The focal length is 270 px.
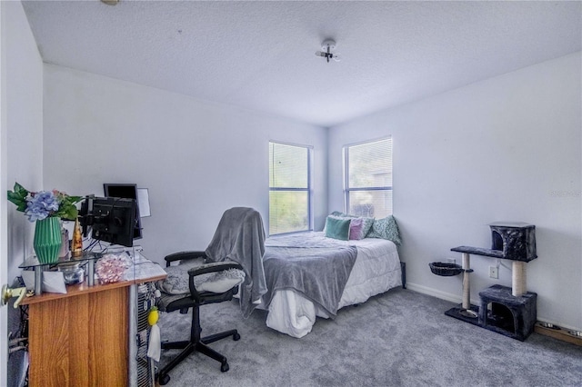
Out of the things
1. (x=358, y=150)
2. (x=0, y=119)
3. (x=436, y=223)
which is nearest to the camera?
(x=0, y=119)

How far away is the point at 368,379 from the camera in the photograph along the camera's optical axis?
183 centimetres

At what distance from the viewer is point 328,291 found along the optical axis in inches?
103

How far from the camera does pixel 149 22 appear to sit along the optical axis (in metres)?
1.96

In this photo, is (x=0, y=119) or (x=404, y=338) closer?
(x=0, y=119)

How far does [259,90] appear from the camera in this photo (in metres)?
3.18

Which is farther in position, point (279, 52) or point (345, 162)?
point (345, 162)

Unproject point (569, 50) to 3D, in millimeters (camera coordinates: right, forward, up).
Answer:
(2436, 2350, 1252)

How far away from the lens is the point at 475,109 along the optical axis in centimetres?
300

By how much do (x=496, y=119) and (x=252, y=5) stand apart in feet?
8.84

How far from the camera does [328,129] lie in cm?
484

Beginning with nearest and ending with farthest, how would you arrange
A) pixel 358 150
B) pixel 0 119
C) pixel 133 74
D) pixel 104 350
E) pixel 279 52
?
pixel 0 119, pixel 104 350, pixel 279 52, pixel 133 74, pixel 358 150

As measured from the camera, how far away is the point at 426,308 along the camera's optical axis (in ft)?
9.71

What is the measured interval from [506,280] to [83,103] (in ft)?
15.3

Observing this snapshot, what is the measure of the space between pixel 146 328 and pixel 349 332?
66.9 inches

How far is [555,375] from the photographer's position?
1861mm

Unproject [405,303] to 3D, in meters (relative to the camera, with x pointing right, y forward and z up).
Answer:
(1.31, 3.09, -1.27)

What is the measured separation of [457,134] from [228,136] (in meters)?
2.87

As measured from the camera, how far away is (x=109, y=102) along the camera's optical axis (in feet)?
9.33

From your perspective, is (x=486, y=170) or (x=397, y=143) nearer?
(x=486, y=170)

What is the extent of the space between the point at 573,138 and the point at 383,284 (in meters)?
2.30

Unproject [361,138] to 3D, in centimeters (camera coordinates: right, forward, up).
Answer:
(111, 424, 87)

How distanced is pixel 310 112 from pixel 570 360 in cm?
364
